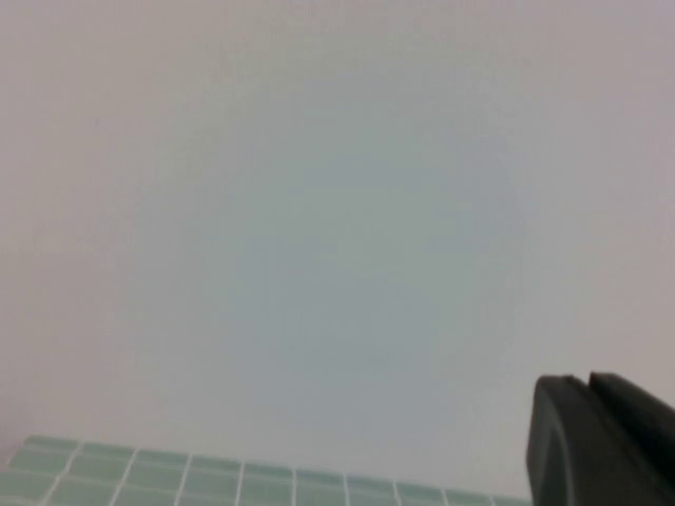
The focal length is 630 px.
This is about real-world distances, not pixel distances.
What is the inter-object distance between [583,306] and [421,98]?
0.806 ft

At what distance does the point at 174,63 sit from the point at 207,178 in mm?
95

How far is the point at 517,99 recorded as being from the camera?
53.3cm

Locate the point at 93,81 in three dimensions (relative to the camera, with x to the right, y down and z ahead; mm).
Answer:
(-193, -146, 516)

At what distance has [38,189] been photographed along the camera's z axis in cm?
53.8

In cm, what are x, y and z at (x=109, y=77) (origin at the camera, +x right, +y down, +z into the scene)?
(-18.0, -14.9, 51.5)

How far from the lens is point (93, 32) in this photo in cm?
50.4

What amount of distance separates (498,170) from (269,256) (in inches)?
8.41

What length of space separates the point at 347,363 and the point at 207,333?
13.3cm

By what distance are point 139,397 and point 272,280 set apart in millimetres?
165

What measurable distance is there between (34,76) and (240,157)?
6.81 inches

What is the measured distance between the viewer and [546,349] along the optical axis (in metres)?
0.605

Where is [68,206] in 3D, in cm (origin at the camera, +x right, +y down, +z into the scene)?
(-22.5, -4.8, 54.3)

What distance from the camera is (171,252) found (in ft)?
1.832

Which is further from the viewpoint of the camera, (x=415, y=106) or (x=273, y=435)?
(x=273, y=435)

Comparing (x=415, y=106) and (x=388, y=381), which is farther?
(x=388, y=381)

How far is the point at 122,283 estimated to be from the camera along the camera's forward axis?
0.562m

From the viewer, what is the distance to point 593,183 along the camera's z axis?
56.0 centimetres

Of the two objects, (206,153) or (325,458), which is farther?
(325,458)

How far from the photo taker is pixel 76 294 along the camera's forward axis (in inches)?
22.12

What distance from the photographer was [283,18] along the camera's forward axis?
50.6cm
